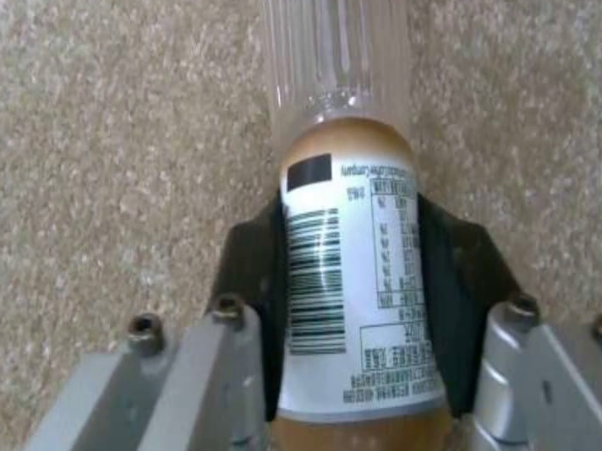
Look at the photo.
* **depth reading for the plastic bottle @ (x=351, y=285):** 4.2 inches
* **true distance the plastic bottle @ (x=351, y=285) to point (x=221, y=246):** 2.4 inches
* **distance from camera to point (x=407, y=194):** 4.6 inches
